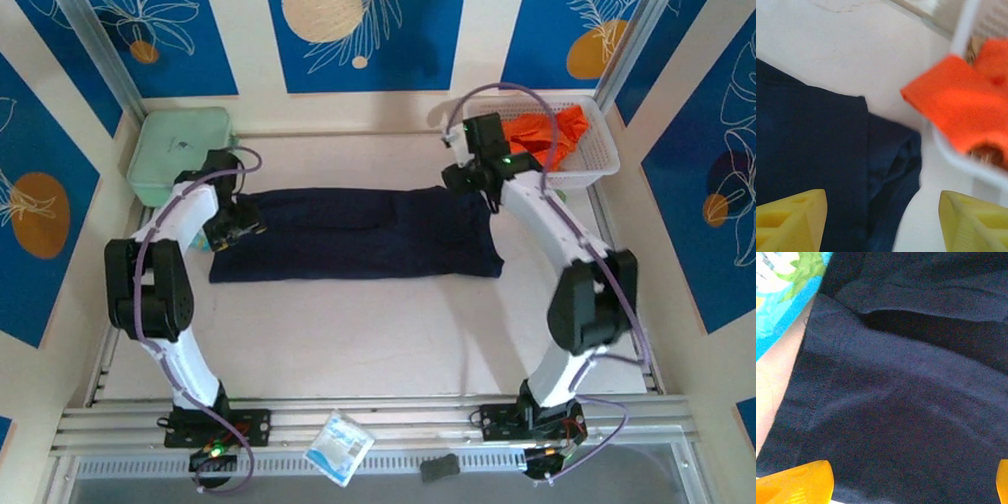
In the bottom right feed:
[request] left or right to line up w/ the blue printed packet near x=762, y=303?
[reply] left
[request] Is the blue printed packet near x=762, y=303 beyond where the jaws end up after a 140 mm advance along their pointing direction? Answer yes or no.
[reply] no
